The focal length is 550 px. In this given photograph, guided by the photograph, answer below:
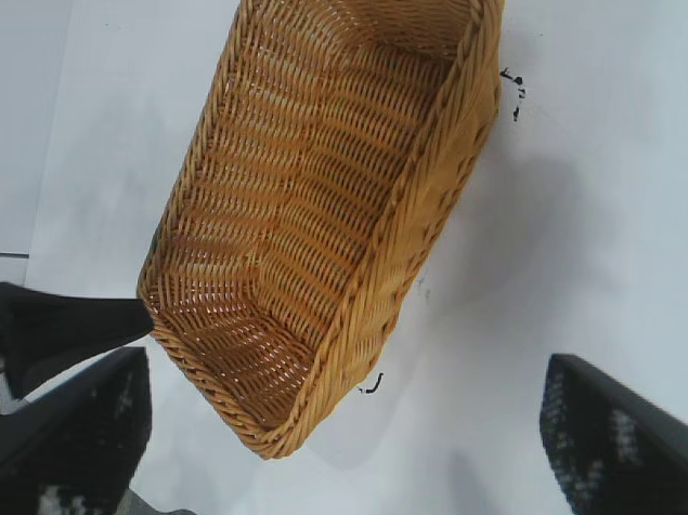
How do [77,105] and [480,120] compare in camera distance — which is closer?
[480,120]

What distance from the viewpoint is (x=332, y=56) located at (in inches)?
15.00

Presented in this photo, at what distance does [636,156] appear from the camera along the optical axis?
0.890 ft

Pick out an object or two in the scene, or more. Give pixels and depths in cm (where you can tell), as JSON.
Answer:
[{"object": "curl", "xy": [375, 386], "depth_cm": 35.9}, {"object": "basket", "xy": [431, 203]}]

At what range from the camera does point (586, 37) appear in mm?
289

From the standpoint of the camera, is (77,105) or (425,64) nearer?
(425,64)

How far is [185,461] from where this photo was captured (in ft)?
1.57

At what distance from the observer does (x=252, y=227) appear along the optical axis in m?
0.41

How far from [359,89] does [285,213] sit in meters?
0.11

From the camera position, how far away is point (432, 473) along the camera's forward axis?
330 millimetres

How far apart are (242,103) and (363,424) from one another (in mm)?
226

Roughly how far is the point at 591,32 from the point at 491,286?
145 millimetres

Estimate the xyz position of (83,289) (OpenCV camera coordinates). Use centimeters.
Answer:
(-28.3, 3.5, 60.1)

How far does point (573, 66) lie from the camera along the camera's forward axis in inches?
11.51

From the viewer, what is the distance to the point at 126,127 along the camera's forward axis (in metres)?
0.57

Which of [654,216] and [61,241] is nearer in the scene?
[654,216]

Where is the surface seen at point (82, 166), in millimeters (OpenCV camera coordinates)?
(-295, -104, 621)

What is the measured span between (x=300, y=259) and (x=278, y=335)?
5.8 cm
